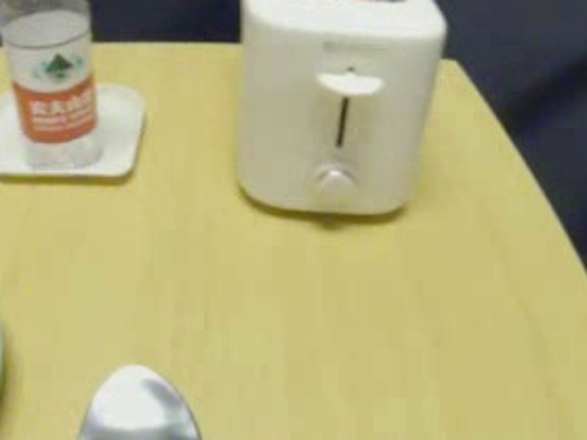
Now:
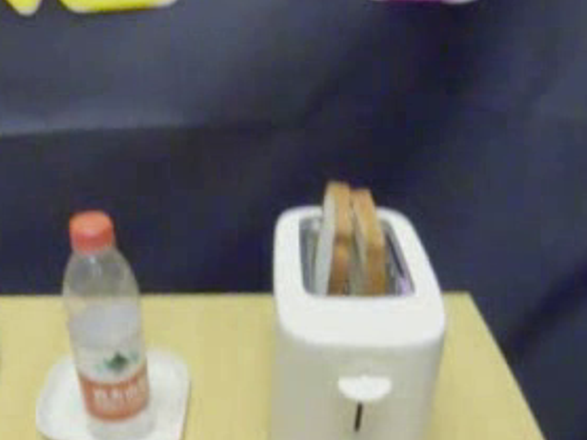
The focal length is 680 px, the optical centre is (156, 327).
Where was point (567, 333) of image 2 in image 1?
[559, 128]
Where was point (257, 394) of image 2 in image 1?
[221, 123]
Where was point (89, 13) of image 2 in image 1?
out of view
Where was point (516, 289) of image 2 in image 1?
[507, 71]
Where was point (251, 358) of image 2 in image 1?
[214, 93]
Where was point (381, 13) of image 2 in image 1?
out of view
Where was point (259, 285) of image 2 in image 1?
[223, 50]
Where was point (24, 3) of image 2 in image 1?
out of view
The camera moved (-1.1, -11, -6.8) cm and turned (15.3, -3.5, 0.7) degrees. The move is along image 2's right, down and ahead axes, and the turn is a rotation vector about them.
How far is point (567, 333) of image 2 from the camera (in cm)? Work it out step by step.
Match in image 1: (559, 128)
Lens distortion: too large to triangulate
Depth ~ 84.2 cm
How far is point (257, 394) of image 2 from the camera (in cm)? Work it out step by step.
Match in image 1: (221, 123)
Lens distortion: too large to triangulate
Depth ~ 63.8 cm
